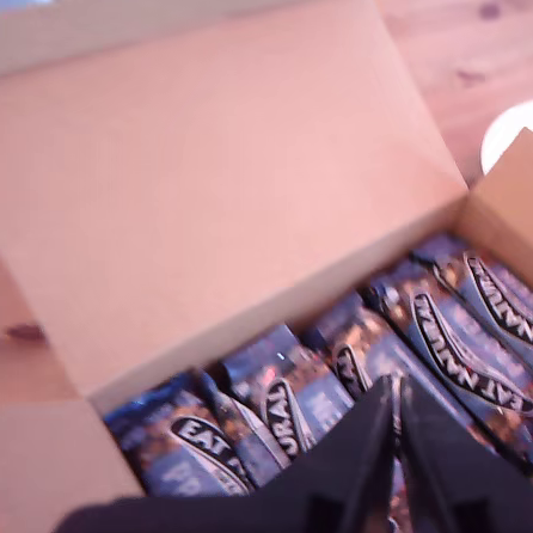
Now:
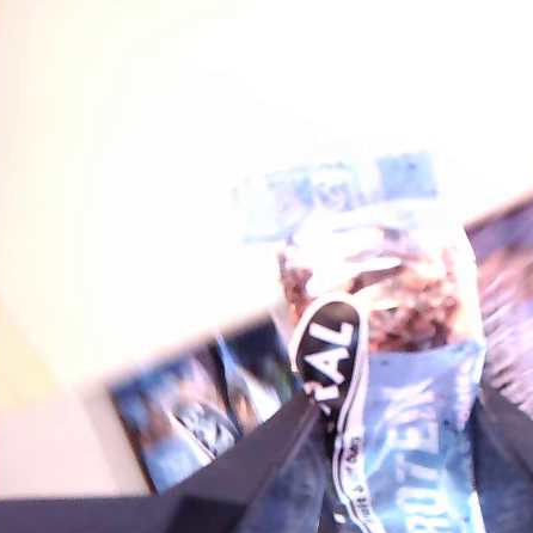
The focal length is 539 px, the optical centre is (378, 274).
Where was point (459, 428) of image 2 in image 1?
moved
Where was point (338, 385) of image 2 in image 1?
moved
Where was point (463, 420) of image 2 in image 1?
moved
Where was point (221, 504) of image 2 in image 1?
on the gripper
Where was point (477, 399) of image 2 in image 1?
on the gripper
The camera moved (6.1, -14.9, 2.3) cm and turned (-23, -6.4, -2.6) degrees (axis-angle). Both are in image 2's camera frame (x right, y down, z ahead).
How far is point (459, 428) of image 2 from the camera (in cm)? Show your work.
Same point in image 1: it moved, so can't triangulate
Depth by eye ≈ 11.1 cm
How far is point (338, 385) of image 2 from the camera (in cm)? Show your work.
Same point in image 1: it moved, so can't triangulate
Depth by eye ≈ 10.4 cm
